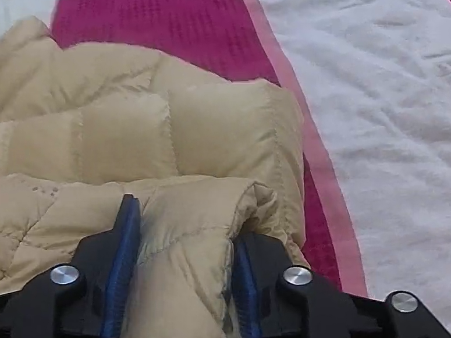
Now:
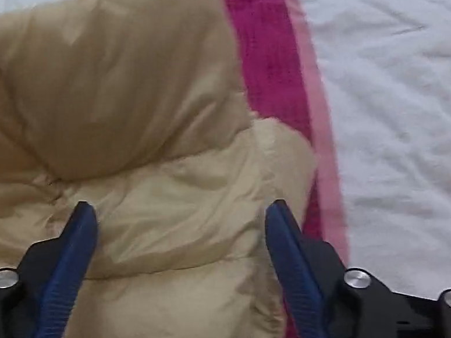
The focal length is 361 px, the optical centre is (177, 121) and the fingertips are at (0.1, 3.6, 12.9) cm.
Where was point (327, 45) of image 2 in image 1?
[283, 21]
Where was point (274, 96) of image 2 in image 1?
[240, 70]
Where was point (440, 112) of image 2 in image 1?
[400, 71]
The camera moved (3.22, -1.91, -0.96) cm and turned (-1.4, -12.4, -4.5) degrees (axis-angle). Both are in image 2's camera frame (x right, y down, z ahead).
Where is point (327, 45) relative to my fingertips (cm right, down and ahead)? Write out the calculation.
Match in image 1: (283, 21)
Lens distortion: too large to triangulate
Depth ≈ 24.7 cm
Right of the camera ≈ 11.1 cm
Down from the camera ≈ -5.7 cm
Offset = (right, down, depth) - fingertips = (11.1, -5.7, 24.7) - (0.1, 3.6, 12.9) = (11.0, -9.3, 11.8) cm
Between the fingers? no
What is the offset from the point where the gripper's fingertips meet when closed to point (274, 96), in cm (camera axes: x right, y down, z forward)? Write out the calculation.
Match in image 1: (240, 70)
Lens distortion: small
Corrected for the turn = (240, 70) rotated by (1.4, 12.4, 4.5) degrees = (330, 66)
Parallax in x = 330 - 274 = 56 px
Pixels from centre = 330 - 177 = 153 px
Depth = (focal length * move right - pixels from centre * move ahead) / parallax = (361 * 3.22 - 153 * (-0.96)) / 56 = (1162.42 - (-146.88)) / 56 = 1309.3 / 56 = 23.4 cm
Right of the camera = (x - centre x) * depth / focal length = (274 - 177) * 23.4 / 361 = 6.3 cm
Down from the camera = (y - centre y) * depth / focal length = (96 - 121) * 23.4 / 361 = -1.6 cm
Offset = (right, down, depth) - fingertips = (6.3, -1.6, 23.4) - (0.1, 3.6, 12.9) = (6.2, -5.2, 10.5) cm
Between the fingers? no
